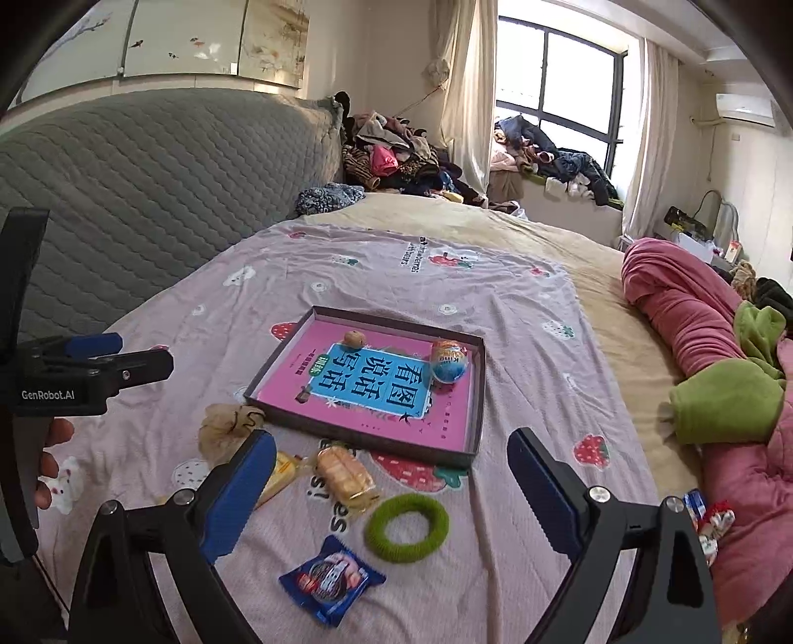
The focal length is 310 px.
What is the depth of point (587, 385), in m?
0.447
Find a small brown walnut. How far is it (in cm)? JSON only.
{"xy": [355, 338], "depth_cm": 47.6}
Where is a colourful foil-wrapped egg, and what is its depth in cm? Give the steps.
Location: (448, 361)
Endpoints: (449, 341), (449, 384)
Span in pixels = 384 - 341 = 43 px
True span ≈ 6.2 cm
Distance = focal length * true span / span in pixels = 310 * 6.2 / 43 = 44.7 cm
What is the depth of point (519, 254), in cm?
89.7
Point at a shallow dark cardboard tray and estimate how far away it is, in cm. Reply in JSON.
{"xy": [473, 396], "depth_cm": 41.9}
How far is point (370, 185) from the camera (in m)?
1.597
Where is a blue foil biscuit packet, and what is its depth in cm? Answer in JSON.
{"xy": [330, 580], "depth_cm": 19.8}
